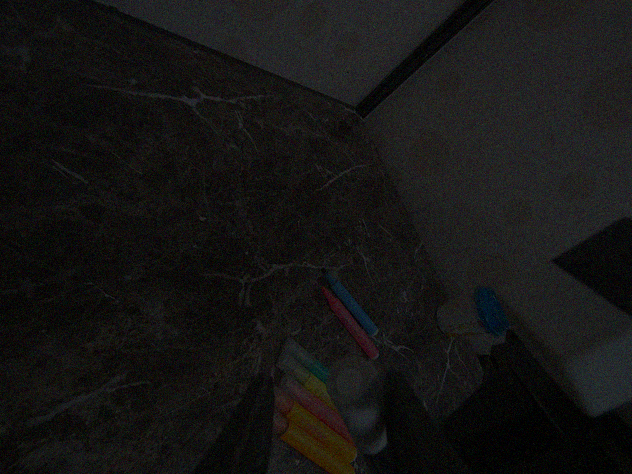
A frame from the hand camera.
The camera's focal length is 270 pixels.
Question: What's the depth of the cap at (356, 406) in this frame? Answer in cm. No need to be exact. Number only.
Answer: 8

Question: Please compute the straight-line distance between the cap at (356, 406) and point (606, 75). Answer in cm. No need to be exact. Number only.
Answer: 75

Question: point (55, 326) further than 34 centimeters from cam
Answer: No

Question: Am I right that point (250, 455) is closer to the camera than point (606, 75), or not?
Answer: Yes

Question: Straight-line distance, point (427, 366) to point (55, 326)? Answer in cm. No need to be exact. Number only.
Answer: 49

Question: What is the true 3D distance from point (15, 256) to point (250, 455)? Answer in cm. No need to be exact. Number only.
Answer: 21

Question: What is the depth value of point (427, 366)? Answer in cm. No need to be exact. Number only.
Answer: 46

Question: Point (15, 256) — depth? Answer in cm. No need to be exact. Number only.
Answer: 18

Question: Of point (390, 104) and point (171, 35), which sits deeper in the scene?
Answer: point (390, 104)

